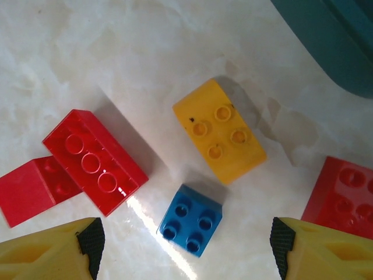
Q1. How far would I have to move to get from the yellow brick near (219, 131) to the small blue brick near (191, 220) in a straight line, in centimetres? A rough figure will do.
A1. 6 centimetres

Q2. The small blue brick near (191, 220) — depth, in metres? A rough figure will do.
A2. 0.14 metres

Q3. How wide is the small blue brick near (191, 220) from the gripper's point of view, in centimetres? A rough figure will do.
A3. 3 centimetres

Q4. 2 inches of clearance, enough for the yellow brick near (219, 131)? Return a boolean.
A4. true

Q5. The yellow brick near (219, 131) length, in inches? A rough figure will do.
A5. 2 inches

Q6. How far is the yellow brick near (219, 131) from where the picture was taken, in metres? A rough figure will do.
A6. 0.13 metres

